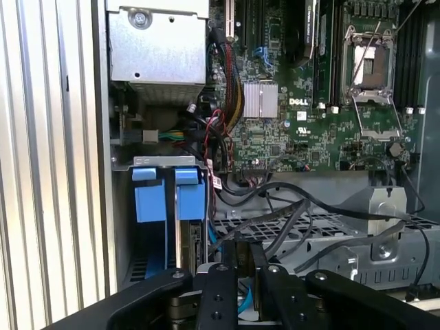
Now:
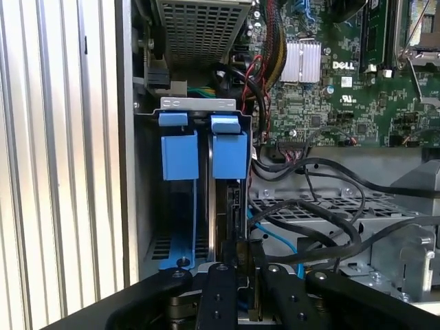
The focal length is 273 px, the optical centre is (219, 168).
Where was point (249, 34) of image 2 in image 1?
[214, 77]
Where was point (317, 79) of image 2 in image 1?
[275, 114]
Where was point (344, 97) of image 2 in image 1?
[299, 129]
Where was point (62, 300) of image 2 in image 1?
[47, 317]
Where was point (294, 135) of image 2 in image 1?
[257, 162]
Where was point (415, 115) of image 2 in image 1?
[360, 143]
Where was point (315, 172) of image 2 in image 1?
[274, 196]
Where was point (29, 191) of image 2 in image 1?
[15, 218]
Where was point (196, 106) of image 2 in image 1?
[163, 162]
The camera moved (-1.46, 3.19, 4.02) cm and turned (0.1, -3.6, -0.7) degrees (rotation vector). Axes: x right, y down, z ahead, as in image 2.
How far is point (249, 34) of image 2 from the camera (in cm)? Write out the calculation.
Match in image 1: (214, 77)
Lens distortion: small
Without the rotation = (214, 77) rotated by (-0.1, 3.6, 0.7) degrees = (232, 77)
Disparity in y = 77 - 34 = 43 px
Pixels from centre = 77 - 168 = -91 px
Depth = (focal length × move down - pixels from centre × move ahead) / disparity = (273 × 3.19 - (-91) × 4.02) / 43 = (870.87 - (-365.82)) / 43 = 1236.69 / 43 = 28.8 cm
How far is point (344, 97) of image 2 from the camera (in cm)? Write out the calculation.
Match in image 1: (299, 129)
Lens distortion: small
Without the rotation = (299, 129) rotated by (-0.1, 3.6, 0.7) degrees = (318, 130)
Disparity in y = 130 - 97 = 33 px
Pixels from centre = 130 - 168 = -38 px
Depth = (focal length × move down - pixels from centre × move ahead) / disparity = (273 × 3.19 - (-38) × 4.02) / 33 = (870.87 - (-152.76)) / 33 = 1023.63 / 33 = 31.0 cm
